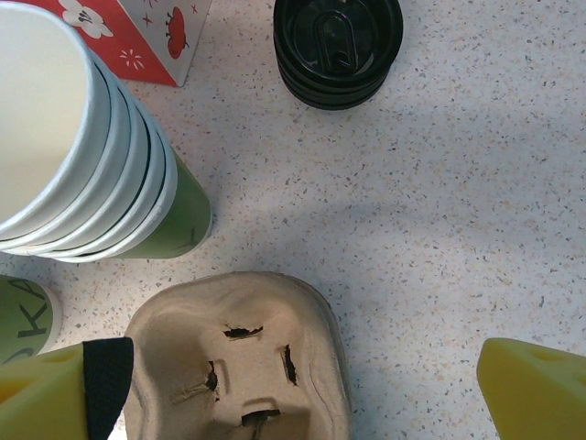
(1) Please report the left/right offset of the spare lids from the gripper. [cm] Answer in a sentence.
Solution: The arm's lateral step to align the jaws with the spare lids is 2.9 cm to the right.
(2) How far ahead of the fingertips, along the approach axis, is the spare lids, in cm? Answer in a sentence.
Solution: Along the tool axis, the spare lids sit beyond the tool tip by 21.4 cm.
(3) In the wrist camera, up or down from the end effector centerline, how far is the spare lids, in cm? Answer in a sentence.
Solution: Relative to where the jaws point in the wrist view, the spare lids are 7.2 cm up.
